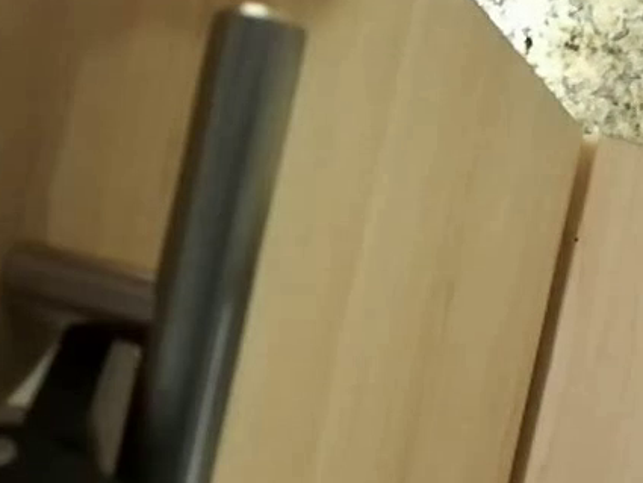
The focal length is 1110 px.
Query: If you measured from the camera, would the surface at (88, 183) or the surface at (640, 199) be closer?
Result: the surface at (88, 183)
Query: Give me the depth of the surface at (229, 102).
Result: 5.2 inches
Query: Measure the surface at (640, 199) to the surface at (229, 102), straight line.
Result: 14.5 inches
